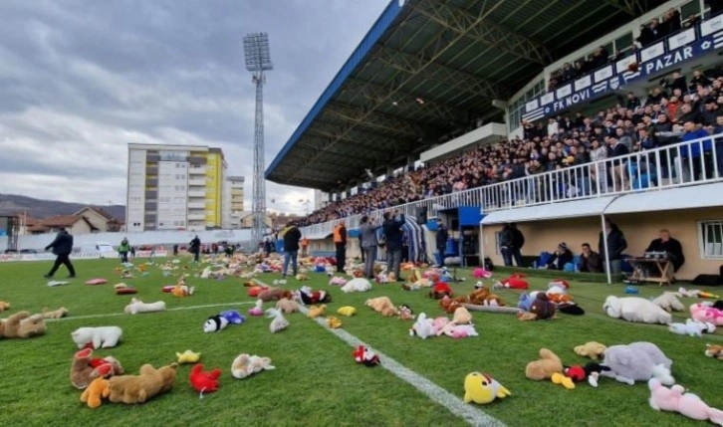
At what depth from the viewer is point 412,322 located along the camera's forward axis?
517 centimetres

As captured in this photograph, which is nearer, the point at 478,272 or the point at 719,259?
the point at 719,259

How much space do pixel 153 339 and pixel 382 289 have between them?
4949mm

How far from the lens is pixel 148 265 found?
2064cm

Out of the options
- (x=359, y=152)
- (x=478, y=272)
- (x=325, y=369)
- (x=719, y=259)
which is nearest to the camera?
(x=325, y=369)

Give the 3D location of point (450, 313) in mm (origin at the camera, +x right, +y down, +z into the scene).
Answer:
(1292, 1443, 5688)

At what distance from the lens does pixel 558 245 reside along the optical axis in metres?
11.3

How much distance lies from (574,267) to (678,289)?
299 centimetres

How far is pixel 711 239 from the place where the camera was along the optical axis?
781 cm

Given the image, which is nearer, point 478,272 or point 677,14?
point 478,272

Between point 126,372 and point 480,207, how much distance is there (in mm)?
12503

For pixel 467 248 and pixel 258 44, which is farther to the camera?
pixel 258 44

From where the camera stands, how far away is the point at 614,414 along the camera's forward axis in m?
2.48

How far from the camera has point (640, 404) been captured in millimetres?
2629

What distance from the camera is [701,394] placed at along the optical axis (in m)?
2.73

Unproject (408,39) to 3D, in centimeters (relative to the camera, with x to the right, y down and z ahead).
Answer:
(231, -853, 1920)

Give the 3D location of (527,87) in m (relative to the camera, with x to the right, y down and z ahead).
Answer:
(9.31, -7.10, 22.03)

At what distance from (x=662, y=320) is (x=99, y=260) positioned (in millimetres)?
33892

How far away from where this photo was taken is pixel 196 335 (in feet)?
15.5

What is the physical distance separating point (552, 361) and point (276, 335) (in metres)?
2.95

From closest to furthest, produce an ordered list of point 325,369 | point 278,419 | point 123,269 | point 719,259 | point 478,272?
1. point 278,419
2. point 325,369
3. point 719,259
4. point 478,272
5. point 123,269

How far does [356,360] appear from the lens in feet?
11.7

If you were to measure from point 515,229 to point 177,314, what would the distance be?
389 inches
